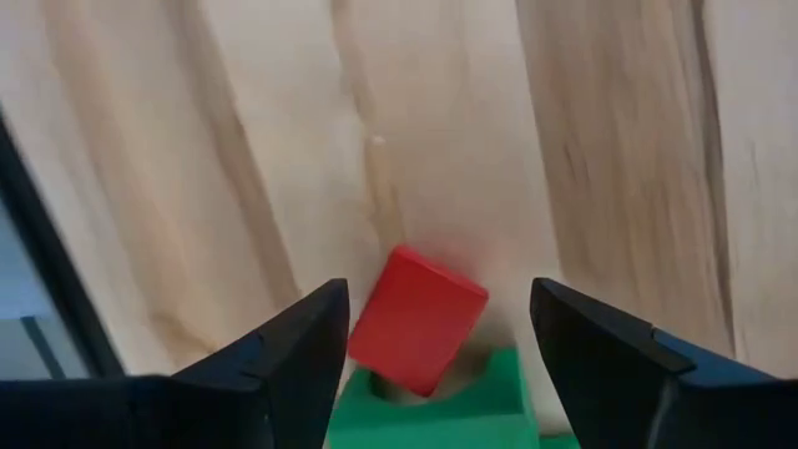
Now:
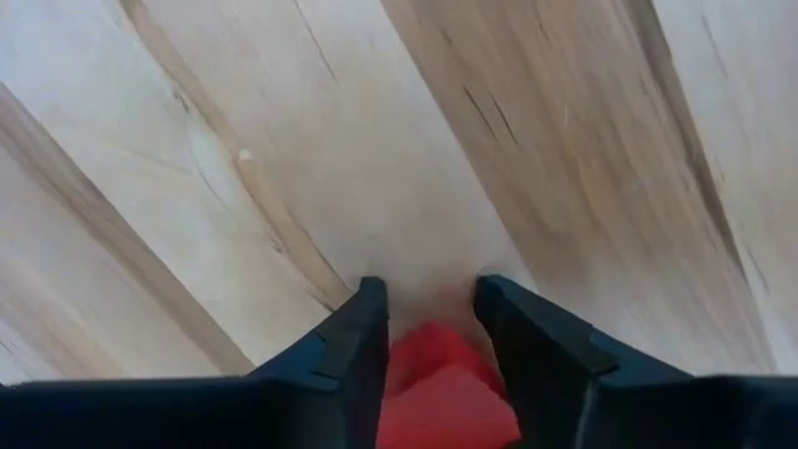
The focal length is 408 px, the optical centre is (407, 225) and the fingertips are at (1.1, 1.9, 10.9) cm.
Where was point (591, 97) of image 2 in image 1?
[655, 176]
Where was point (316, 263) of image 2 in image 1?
[396, 238]
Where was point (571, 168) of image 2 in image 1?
[625, 228]
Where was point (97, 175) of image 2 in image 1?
[248, 118]
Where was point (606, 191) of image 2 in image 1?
[647, 251]
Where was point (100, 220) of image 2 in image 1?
[231, 151]
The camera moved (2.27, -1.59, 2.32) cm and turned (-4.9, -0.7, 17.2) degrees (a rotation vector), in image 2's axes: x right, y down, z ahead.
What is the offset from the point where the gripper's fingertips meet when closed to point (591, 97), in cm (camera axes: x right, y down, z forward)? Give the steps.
Same point in image 1: (655, 176)
Lens distortion: small
Corrected for the turn = (655, 176) rotated by (4.9, 0.7, -17.2) degrees = (636, 66)
Parallax in x = 636 - 591 = 45 px
Pixels from centre = 636 - 407 = 229 px
Depth = (focal length * move right - pixels from centre * move ahead) / parallax = (408 * 2.27 - 229 * 2.32) / 45 = (926.16 - 531.28) / 45 = 394.88 / 45 = 8.8 cm
Right of the camera = (x - centre x) * depth / focal length = (591 - 407) * 8.8 / 408 = 4.0 cm
Down from the camera = (y - centre y) * depth / focal length = (97 - 225) * 8.8 / 408 = -2.8 cm
From the fingertips = (right, down, depth) - fingertips = (4.0, -2.8, 8.8) - (1.1, 1.9, 10.9) = (2.9, -4.7, -2.1) cm
Would closing now pinch that exact spot? no
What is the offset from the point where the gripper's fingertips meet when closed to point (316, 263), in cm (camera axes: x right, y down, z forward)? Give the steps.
Same point in image 1: (396, 238)
Lens distortion: small
Corrected for the turn = (396, 238) rotated by (4.9, 0.7, -17.2) degrees = (400, 206)
Parallax in x = 400 - 316 = 84 px
Pixels from centre = 400 - 407 = -7 px
Depth = (focal length * move right - pixels from centre * move ahead) / parallax = (408 * 2.27 - (-7) * 2.32) / 84 = (926.16 - (-16.24)) / 84 = 942.4 / 84 = 11.2 cm
Right of the camera = (x - centre x) * depth / focal length = (316 - 407) * 11.2 / 408 = -2.5 cm
Down from the camera = (y - centre y) * depth / focal length = (263 - 225) * 11.2 / 408 = 1.0 cm
From the fingertips = (right, down, depth) - fingertips = (-2.5, 1.0, 11.2) - (1.1, 1.9, 10.9) = (-3.6, -0.9, 0.3) cm
Would closing now pinch that exact spot? maybe
